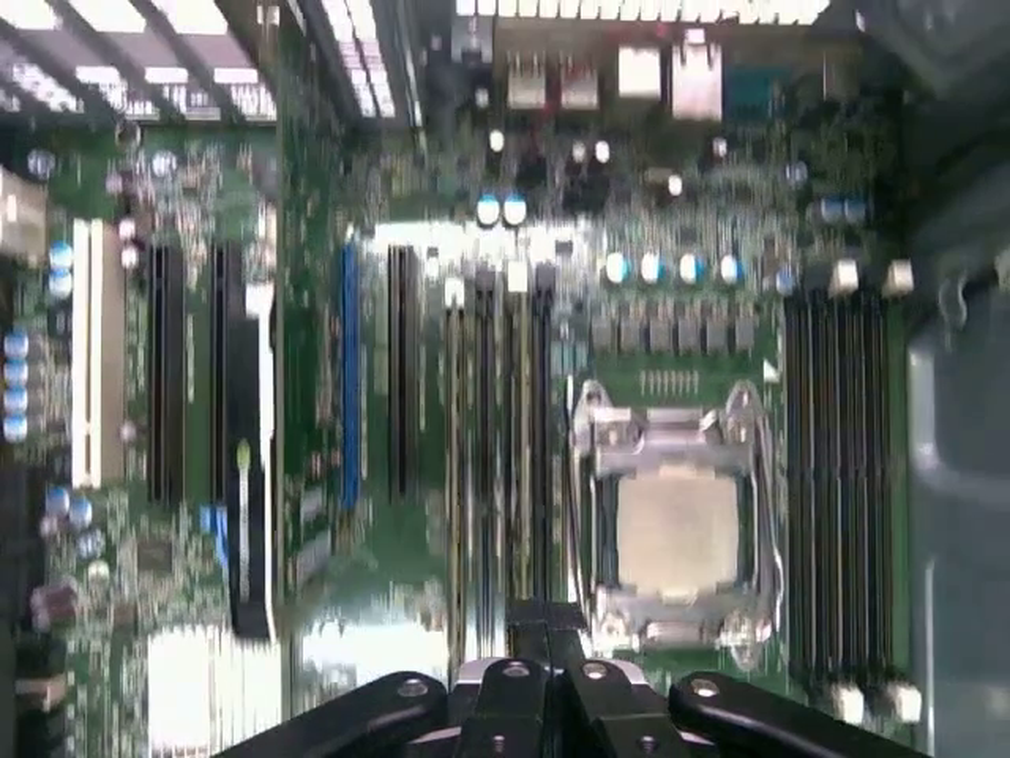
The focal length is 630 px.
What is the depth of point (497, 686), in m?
0.111
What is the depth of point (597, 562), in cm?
22.0
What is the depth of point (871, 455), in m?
0.230
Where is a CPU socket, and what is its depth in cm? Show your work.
Position in the image: (682, 567)
Edge pixels: (669, 408), (687, 646)
Span in pixels = √((687 - 669)² + (646 - 408)²) = 239 px
Actual span ≈ 8.5 cm
Distance from the camera = focal length × actual span / span in pixels = 630 × 8.5 / 239 = 22.4 cm
